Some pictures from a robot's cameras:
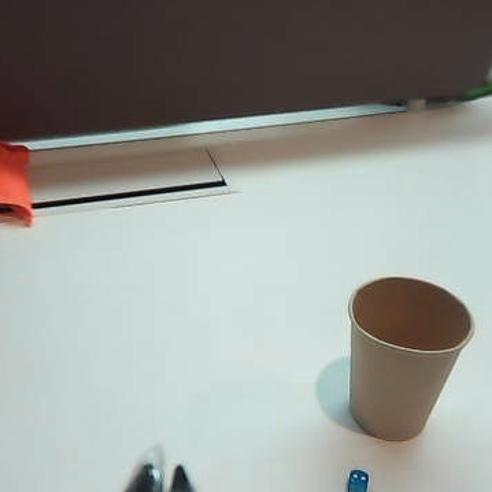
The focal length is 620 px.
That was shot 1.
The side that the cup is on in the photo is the right.
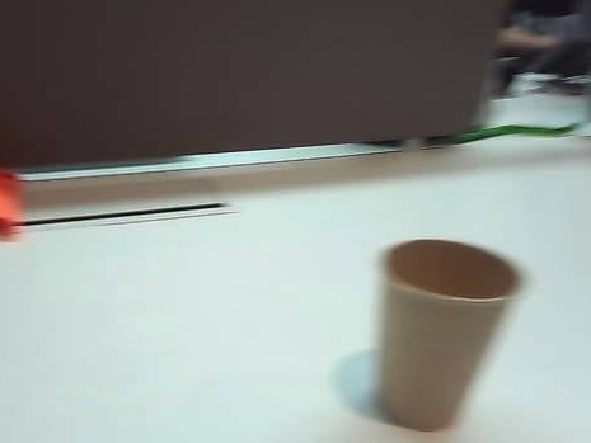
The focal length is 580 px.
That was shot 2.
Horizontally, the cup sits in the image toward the right.
